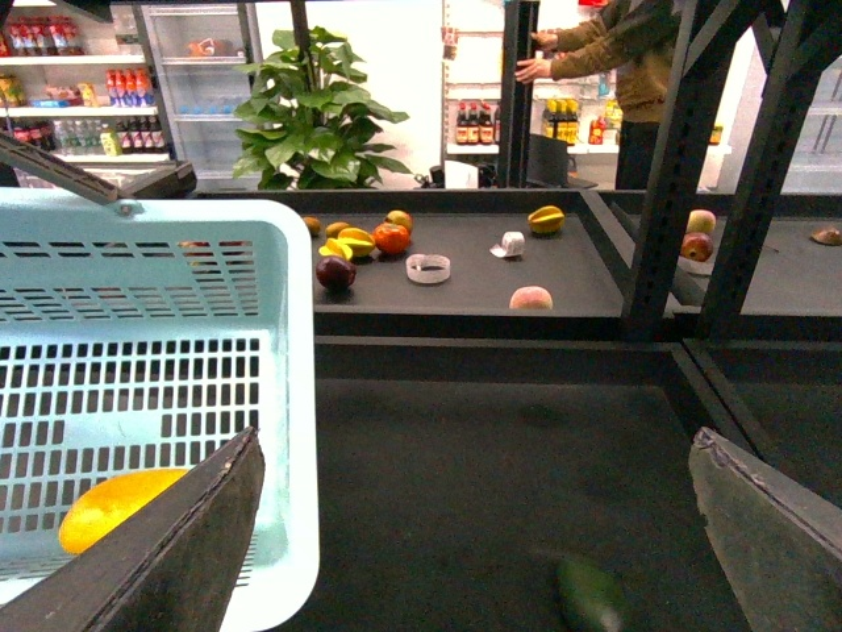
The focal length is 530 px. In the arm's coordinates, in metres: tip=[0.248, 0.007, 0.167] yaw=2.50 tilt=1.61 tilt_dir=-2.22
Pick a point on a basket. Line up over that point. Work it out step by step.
Basket: at (292, 396)
Going straight down, the gripper lands: below the picture
Error right in the picture: about -0.096 m
Error up in the picture: about 0.204 m
Picture right, in the arm's axes = (cos(yaw), sin(yaw)) = (cos(2.50), sin(2.50)) = (-0.801, 0.598)
Picture up, in the arm's axes = (-sin(yaw), cos(yaw)) = (-0.598, -0.801)
Move = error right * picture right + error up * picture up = -0.096 * (-0.801, 0.598) + 0.204 * (-0.598, -0.801) = (-0.045, -0.221) m
Target = tip + move = (0.248, 0.007) + (-0.045, -0.221) = (0.203, -0.214) m
Length of the move = sqrt((-0.045)^2 + (-0.221)^2) = 0.226 m
Lined up before moving (within 0.02 m)? 0.226 >= 0.02, so no
